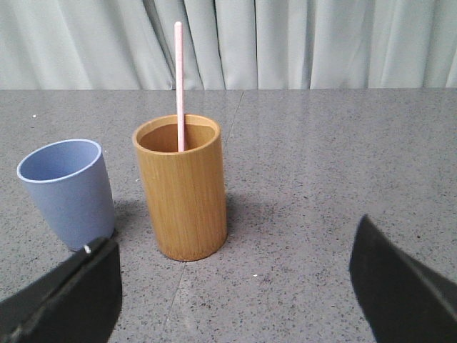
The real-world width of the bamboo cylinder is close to 3 in.
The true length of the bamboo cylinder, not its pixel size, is 6 in.
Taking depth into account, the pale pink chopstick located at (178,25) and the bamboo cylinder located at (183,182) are 6 in apart.
